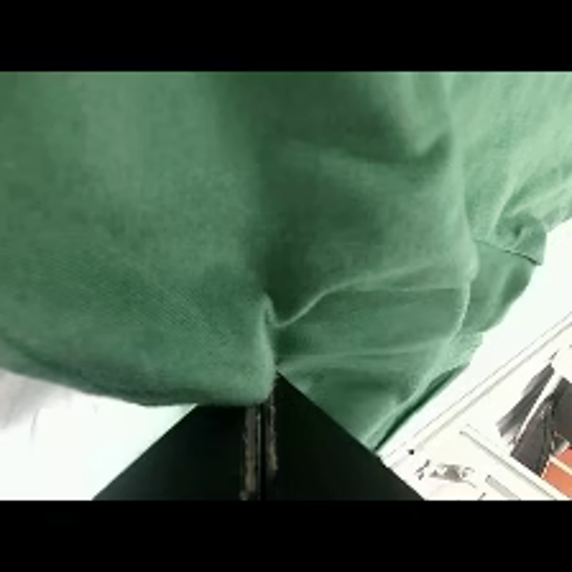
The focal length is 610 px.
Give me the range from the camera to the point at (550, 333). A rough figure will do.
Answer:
around 458 millimeters
